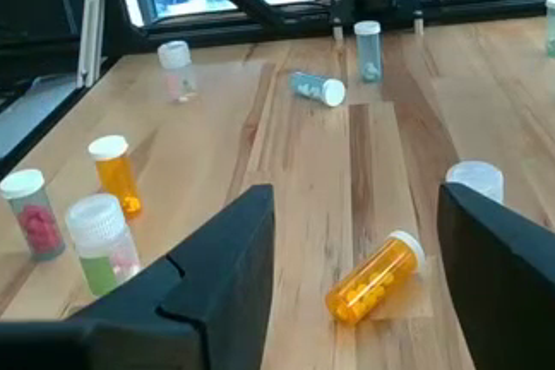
The white cap near (24, 180): nearer than 400 mm to the end effector's fingertips? (Y/N) Answer: Y.
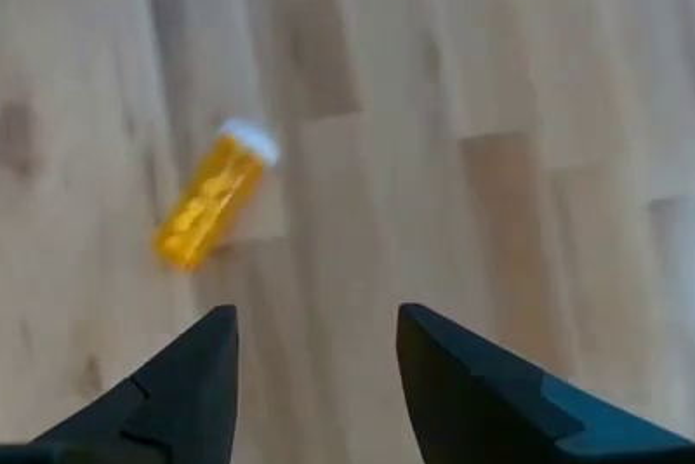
The orange bottle near (245, 153): nearer than 270 mm to the end effector's fingertips? (Y/N) Answer: Y.
